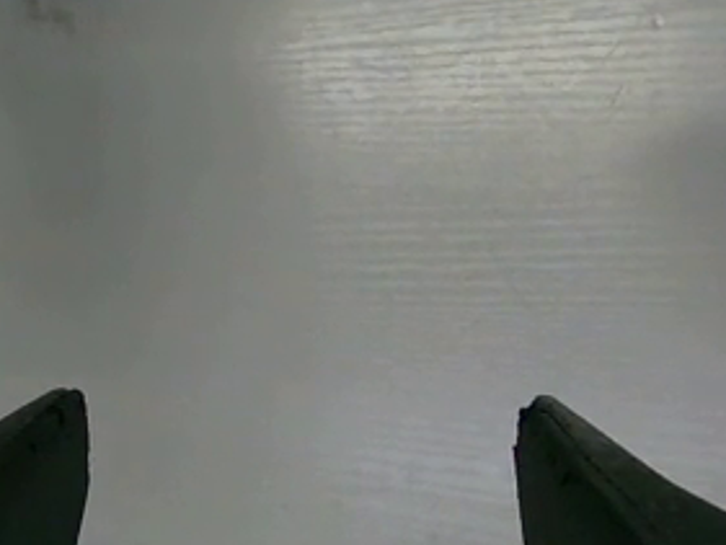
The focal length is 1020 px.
Question: Which is farther away in this picture, pixel (x=608, y=158) or pixel (x=215, y=520)?
A. pixel (x=608, y=158)
B. pixel (x=215, y=520)
Answer: B.

Question: Straight-line distance, pixel (x=122, y=55) to pixel (x=580, y=481)?
A. 52 cm
B. 28 cm
C. 97 cm
Answer: B.

Question: Could you check which is nearer to the camera, pixel (x=724, y=96) or pixel (x=122, y=55)?
A. pixel (x=122, y=55)
B. pixel (x=724, y=96)
Answer: B.

Question: pixel (x=303, y=533) vs pixel (x=580, y=481), which is further away
A. pixel (x=580, y=481)
B. pixel (x=303, y=533)
Answer: B.

Question: Can you tell how far pixel (x=249, y=145) is from the camera?
A. 20 cm
B. 34 cm
C. 7 cm
D. 12 cm
Answer: B.

Question: how far pixel (x=249, y=145) from pixel (x=215, y=520)
A. 15 cm
B. 7 cm
C. 2 cm
D. 4 cm
Answer: A.

